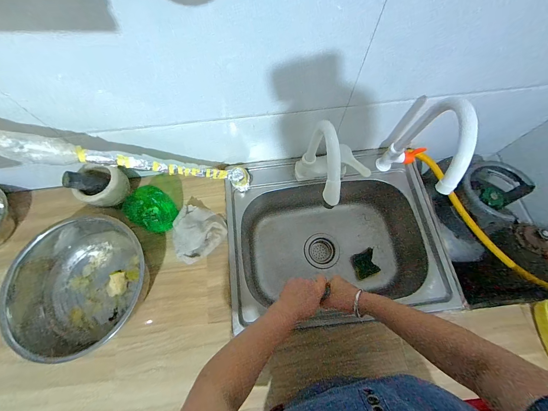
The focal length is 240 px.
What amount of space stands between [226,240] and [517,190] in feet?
2.98

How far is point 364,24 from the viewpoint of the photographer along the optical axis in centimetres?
36.3

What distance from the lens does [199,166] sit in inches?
26.32

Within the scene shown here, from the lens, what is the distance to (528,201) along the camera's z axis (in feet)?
2.48

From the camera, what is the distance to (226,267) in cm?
60.2

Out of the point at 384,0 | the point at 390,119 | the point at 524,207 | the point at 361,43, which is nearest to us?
the point at 384,0

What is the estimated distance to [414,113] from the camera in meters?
0.56

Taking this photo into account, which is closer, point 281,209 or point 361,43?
point 361,43

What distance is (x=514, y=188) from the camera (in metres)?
0.75

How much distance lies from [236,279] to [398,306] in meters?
0.35

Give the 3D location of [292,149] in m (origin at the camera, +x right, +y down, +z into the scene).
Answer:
(0.050, -0.149, 0.644)

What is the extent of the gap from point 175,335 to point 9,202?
56.9cm

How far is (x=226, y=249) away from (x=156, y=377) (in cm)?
31.5

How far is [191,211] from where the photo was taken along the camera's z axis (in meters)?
0.61

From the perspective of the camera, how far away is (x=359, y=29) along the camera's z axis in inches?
14.66

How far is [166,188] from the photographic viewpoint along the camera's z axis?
2.218 ft

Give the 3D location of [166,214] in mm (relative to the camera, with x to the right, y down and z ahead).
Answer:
(-287, 25, 644)

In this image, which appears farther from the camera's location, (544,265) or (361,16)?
(544,265)

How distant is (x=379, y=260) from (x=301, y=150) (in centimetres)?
42.9

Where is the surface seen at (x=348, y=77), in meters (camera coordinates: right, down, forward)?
(0.139, -0.238, 0.451)

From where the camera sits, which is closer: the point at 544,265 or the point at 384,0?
the point at 384,0

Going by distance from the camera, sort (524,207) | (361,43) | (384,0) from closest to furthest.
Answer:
1. (384,0)
2. (361,43)
3. (524,207)

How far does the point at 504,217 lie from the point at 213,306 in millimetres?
762
